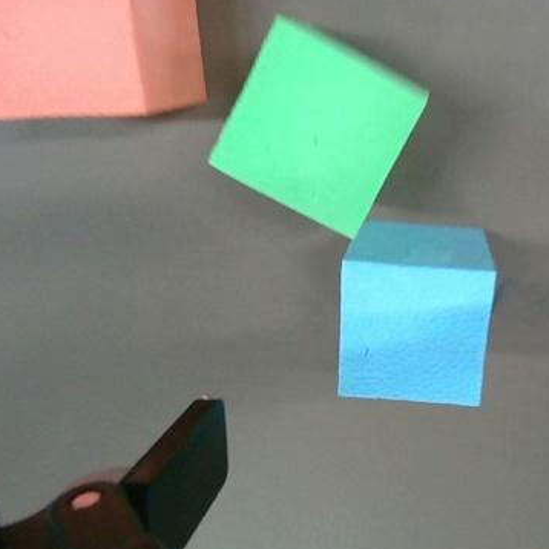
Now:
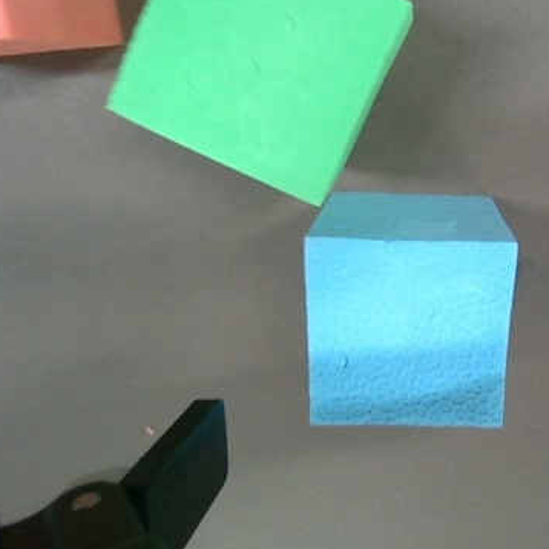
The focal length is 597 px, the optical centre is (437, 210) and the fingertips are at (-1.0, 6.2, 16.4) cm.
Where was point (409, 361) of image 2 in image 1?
[412, 353]
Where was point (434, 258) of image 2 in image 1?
[435, 280]
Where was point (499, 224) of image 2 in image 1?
[485, 255]
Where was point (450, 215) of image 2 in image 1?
[449, 245]
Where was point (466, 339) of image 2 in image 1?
[455, 340]
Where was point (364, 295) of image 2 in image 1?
[382, 304]
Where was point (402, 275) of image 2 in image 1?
[411, 291]
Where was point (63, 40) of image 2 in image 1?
[171, 103]
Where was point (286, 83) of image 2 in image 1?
[335, 152]
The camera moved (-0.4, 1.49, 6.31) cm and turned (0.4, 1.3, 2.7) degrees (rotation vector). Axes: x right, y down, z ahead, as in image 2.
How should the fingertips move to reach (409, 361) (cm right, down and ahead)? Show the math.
Match in image 1: (412, 353)
Lens distortion: small
Without the rotation = (412, 353) rotated by (-0.4, -1.3, -2.7) degrees = (405, 359)
Shift in x = 405 − 409 = -4 px, too small to triangulate
Estimated depth ≈ 17.2 cm
Right of the camera = (x − centre x) × depth / focal length = (409 − 437) × 17.2 / 597 = -0.8 cm
Down from the camera = (y − centre y) × depth / focal length = (361 − 210) × 17.2 / 597 = 4.4 cm
From the fingertips = (right, down, depth) − fingertips = (-0.8, 4.4, 17.2) − (-1.0, 6.2, 16.4) = (0.2, -1.8, 0.8) cm
Is that point where the fingertips would close? maybe
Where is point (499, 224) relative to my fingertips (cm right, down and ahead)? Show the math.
Match in image 1: (485, 255)
Lens distortion: small
Without the rotation = (485, 255) rotated by (-0.4, -1.3, -2.7) degrees = (474, 257)
Shift in y = 257 − 224 = 33 px
Pixels from centre = 257 − 210 = 47 px
Depth = (focal length × move down − pixels from centre × move ahead) / shift = (597 × 1.49 − 47 × 6.31) / 33 = (889.53 − 296.57) / 33 = 592.96 / 33 = 18.0 cm
Right of the camera = (x − centre x) × depth / focal length = (499 − 437) × 18.0 / 597 = 1.9 cm
Down from the camera = (y − centre y) × depth / focal length = (224 − 210) × 18.0 / 597 = 0.4 cm
From the fingertips = (right, down, depth) − fingertips = (1.9, 0.4, 18.0) − (-1.0, 6.2, 16.4) = (2.9, -5.8, 1.6) cm
Is that point where the fingertips would close? no
